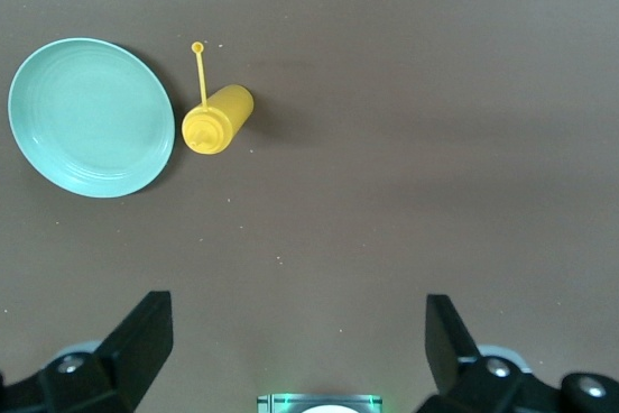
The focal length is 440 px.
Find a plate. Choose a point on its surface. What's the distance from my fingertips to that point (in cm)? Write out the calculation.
Where the fingertips would meet: pixel (302, 303), depth ≈ 16.4 cm
Plate: pixel (90, 110), depth ≈ 53.8 cm
Forward = object depth − fingertip depth = 53.8 − 16.4 = 37.4 cm
Right of the fingertips ≈ -29.0 cm
Down from the fingertips ≈ -10.3 cm
Total distance = √(forward² + right² + down²) = √(37.4² + (-29.0)² + (-10.3)²) = 48.4 cm
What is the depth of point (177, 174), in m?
0.57
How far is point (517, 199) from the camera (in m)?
0.59
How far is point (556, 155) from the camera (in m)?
0.57
